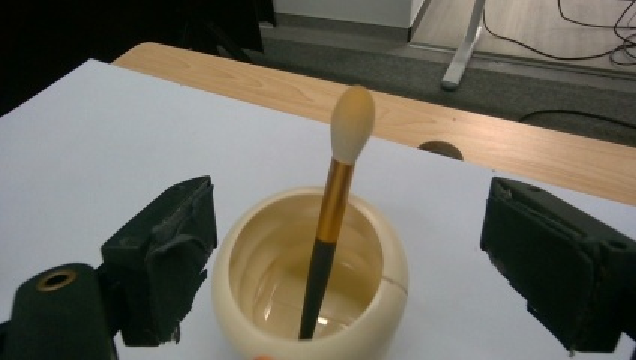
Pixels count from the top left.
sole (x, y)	Not visible
